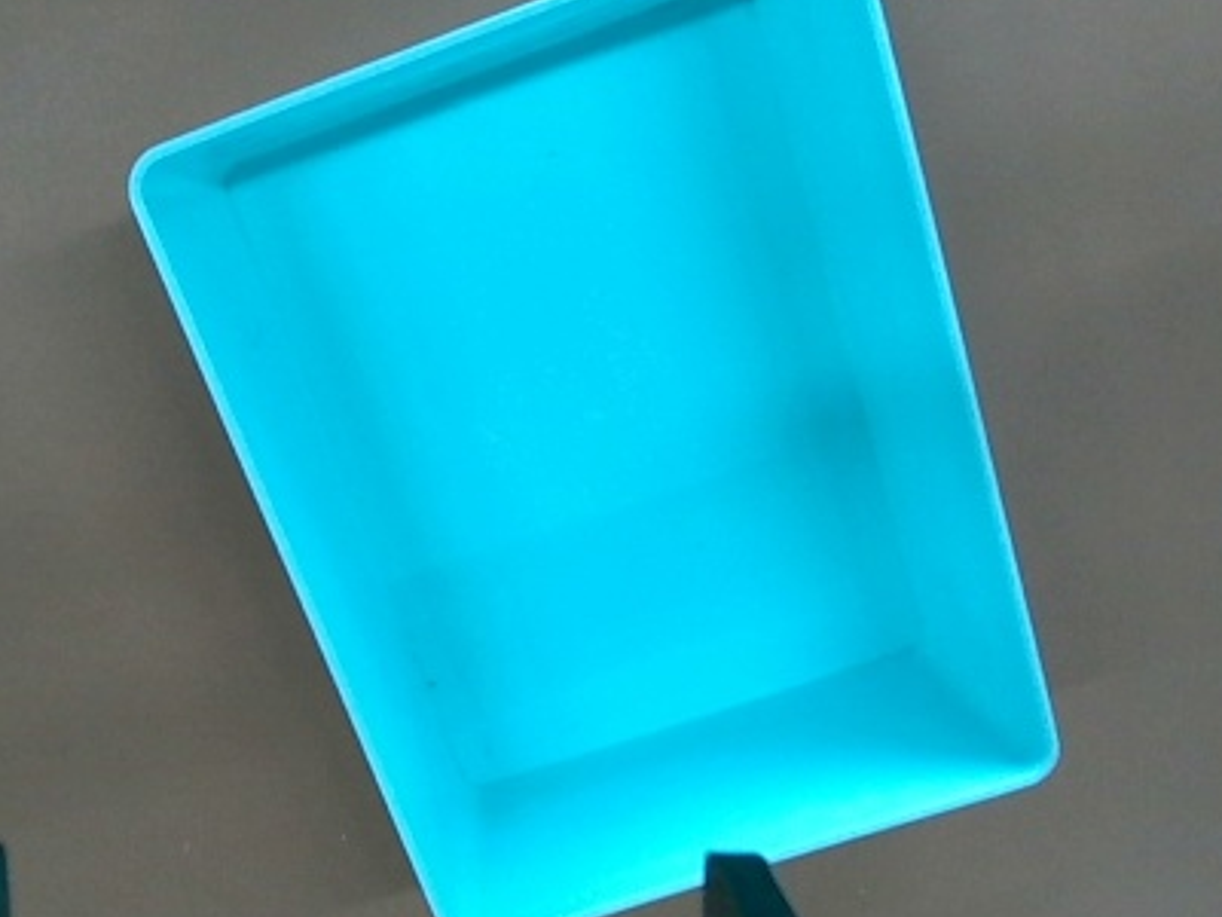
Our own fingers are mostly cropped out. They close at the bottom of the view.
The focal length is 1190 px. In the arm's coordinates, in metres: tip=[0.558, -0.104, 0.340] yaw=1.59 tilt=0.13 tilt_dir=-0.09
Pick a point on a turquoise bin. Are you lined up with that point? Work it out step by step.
Turquoise bin: at (563, 304)
Spot straight below the gripper: (421, 392)
Error right in the image ≈ 0.059 m
Error up in the image ≈ 0.037 m
Image right, in the arm's axes = (cos(yaw), sin(yaw)) = (cos(1.59), sin(1.59)) = (-0.019, 1.000)
Image up, in the arm's axes = (-sin(yaw), cos(yaw)) = (-1.000, -0.019)
Move = error right × image right + error up × image up = 0.059 × (-0.019, 1.000) + 0.037 × (-1.000, -0.019) = (-0.038, 0.058) m
New position = tip + move = (0.558, -0.104) + (-0.038, 0.058) = (0.520, -0.046) m
Distance to move = √((-0.038)² + 0.058²) = 0.069 m
Lined up (within 0.02 m)? 0.069 ≥ 0.02, so no
